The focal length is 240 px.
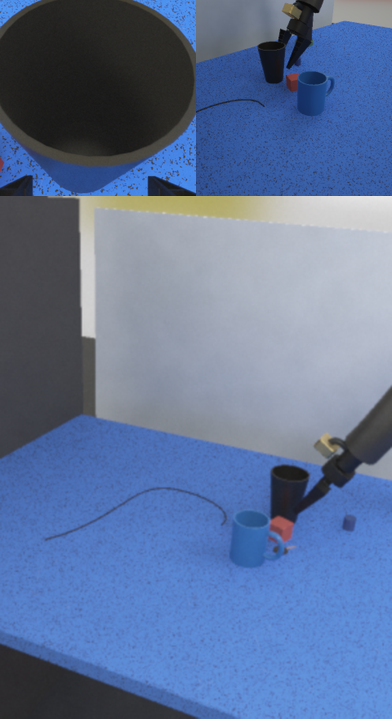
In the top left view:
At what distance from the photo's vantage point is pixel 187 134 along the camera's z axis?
19.9 cm

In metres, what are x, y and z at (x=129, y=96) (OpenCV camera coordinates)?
(0.018, -0.001, 0.146)

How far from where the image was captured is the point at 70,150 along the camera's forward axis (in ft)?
0.584

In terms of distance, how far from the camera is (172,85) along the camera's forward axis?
0.347 feet

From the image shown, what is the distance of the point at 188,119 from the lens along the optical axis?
0.263ft

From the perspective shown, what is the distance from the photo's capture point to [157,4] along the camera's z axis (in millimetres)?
282

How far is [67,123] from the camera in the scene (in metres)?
0.187

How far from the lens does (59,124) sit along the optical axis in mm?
180

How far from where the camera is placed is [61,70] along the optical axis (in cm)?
14.0

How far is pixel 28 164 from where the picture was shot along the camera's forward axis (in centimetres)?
17.4

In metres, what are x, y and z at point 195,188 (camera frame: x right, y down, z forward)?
(0.069, 0.065, 0.177)
